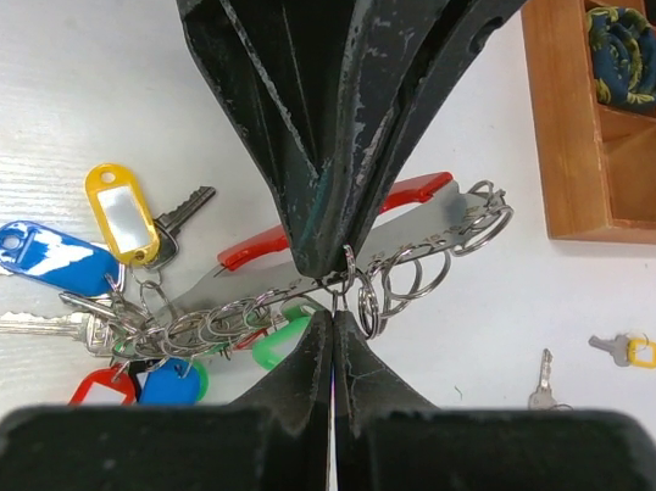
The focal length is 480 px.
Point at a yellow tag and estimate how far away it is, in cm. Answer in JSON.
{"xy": [114, 191], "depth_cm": 21.1}
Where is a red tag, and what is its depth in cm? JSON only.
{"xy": [100, 386], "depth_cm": 19.9}
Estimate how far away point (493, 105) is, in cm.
34.9
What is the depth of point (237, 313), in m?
0.171
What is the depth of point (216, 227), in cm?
23.7
